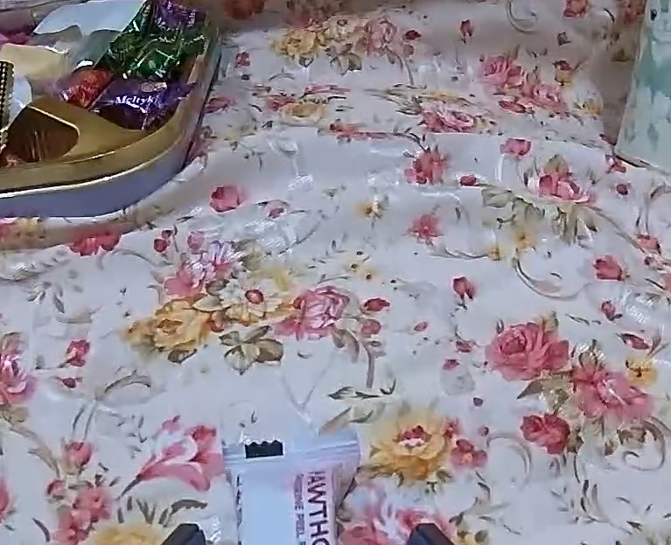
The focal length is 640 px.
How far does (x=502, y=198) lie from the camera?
0.868 ft

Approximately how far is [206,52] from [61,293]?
0.507 feet

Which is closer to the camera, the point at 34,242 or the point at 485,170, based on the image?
the point at 34,242

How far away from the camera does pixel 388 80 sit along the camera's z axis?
361mm

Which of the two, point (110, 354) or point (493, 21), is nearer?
point (110, 354)

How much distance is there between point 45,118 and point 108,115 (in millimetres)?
27

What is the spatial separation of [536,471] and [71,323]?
0.161m

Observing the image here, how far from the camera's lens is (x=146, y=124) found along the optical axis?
0.834ft

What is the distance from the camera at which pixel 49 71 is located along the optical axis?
270mm

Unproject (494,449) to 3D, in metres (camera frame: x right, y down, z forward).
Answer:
(0.046, 0.050, 0.180)

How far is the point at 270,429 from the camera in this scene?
0.186 metres

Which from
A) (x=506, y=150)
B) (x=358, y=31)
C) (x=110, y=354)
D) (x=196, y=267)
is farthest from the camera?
(x=358, y=31)

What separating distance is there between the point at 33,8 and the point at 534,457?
1.103 ft

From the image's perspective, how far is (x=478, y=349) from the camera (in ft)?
0.686

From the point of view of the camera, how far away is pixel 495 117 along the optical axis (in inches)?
13.06

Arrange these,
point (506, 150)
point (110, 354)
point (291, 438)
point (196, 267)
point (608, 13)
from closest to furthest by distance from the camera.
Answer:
point (291, 438) < point (110, 354) < point (196, 267) < point (506, 150) < point (608, 13)

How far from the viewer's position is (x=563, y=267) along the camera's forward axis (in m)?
0.238

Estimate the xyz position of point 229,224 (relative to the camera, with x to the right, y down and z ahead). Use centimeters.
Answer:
(-4.1, -1.9, 25.1)

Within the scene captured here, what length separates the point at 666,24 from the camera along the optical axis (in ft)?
0.892

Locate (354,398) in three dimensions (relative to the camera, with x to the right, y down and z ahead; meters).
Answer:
(0.006, 0.038, 0.194)

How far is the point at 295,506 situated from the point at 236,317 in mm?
83

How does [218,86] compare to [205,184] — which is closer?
[205,184]

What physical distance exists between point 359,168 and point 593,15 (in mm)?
189
